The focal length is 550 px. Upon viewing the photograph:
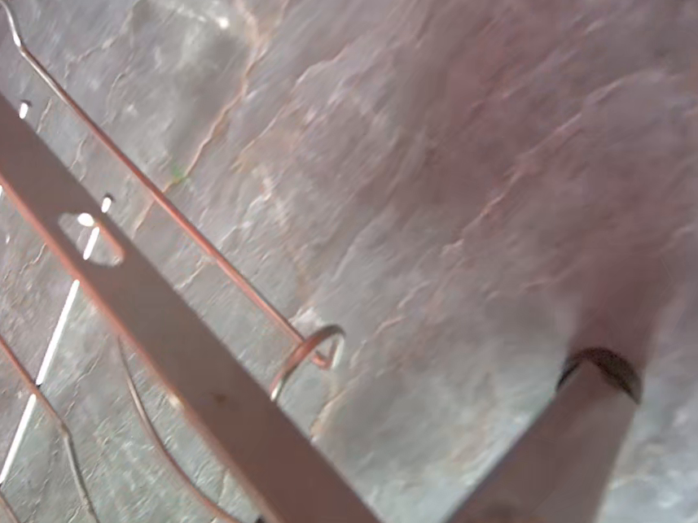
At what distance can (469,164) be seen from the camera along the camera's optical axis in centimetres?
13.2

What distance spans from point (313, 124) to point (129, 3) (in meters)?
0.09

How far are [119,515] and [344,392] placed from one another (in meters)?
0.12

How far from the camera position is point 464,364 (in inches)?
5.36

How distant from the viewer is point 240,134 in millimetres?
169

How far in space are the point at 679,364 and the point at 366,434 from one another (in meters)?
0.08

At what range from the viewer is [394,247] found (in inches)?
5.67

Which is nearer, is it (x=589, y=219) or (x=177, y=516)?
(x=589, y=219)

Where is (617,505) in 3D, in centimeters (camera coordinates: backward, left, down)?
(-12.0, -5.9, 5.0)

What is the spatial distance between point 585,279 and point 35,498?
0.783ft

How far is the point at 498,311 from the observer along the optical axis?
0.13 m

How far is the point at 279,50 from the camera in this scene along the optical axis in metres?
0.16

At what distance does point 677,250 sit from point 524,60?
5.1 centimetres

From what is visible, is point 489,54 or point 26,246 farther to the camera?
point 26,246

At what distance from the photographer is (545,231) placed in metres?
0.12

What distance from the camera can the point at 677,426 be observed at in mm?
113

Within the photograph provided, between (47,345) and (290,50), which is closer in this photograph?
(290,50)

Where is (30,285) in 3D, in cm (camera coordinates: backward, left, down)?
(-23.4, 13.3, 0.9)

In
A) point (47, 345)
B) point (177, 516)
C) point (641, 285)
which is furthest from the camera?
point (47, 345)

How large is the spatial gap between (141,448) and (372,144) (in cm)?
13.5

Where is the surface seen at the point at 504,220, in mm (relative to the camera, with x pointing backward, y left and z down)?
(-129, -37, -9)

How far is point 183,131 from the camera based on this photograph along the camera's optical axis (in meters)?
0.18

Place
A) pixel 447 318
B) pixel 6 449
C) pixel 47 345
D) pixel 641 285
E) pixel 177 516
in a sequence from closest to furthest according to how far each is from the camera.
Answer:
pixel 641 285, pixel 447 318, pixel 177 516, pixel 47 345, pixel 6 449
